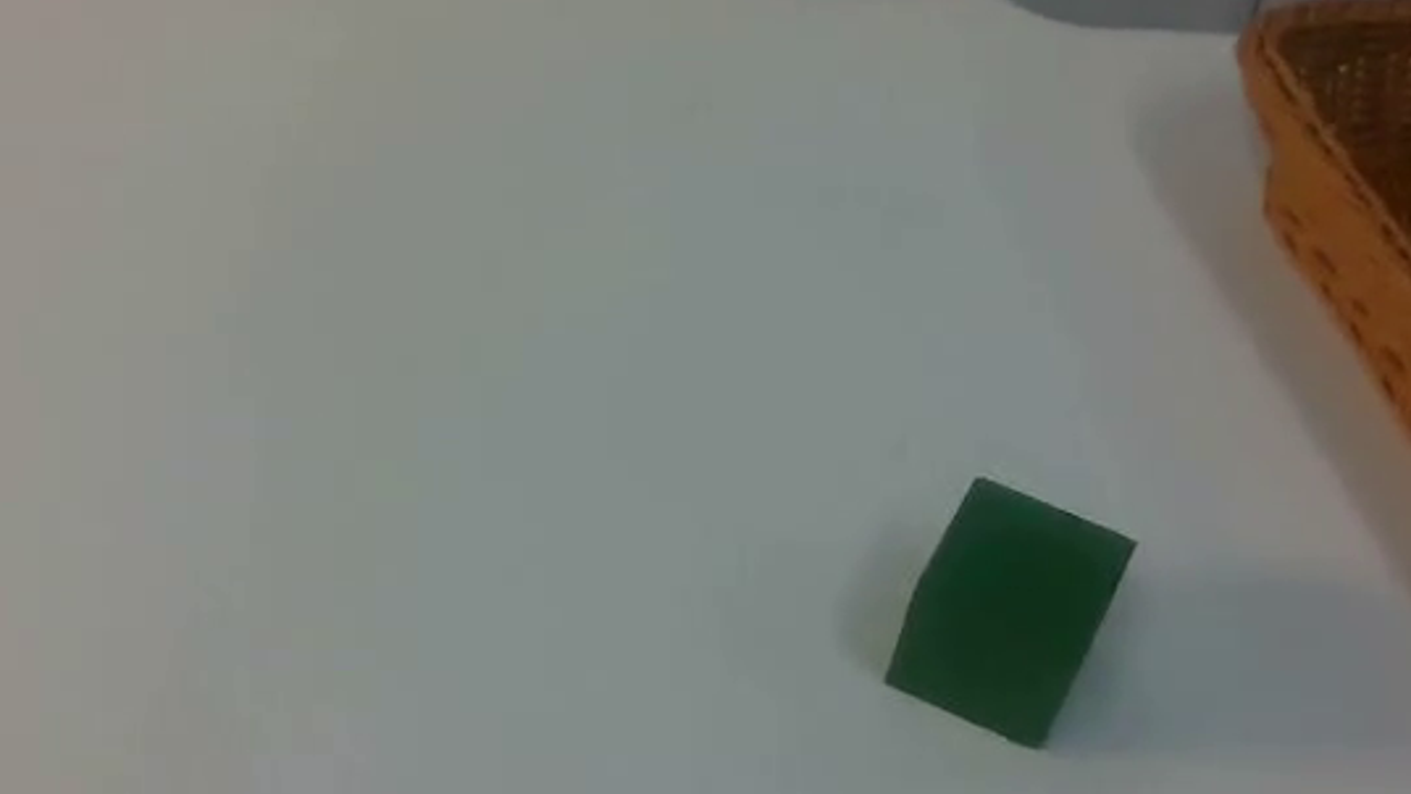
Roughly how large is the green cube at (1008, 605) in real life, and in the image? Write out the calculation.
Actual size ~ 6.6 cm
Endpoints: (959, 717), (1052, 508)
Size in pixels = sqrt((1052 - 959)**2 + (717 - 508)**2) = 229 px
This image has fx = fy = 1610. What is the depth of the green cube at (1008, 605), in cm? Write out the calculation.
Distance = focal length * actual size / size in pixels = 1610 * 6.6 / 229 = 46.4 cm
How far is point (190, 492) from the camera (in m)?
0.51
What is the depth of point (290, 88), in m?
0.64
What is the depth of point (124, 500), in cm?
50.9
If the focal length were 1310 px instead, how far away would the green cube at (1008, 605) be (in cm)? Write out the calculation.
Distance = focal length * actual size / size in pixels = 1310 * 6.6 / 229 = 37.8 cm
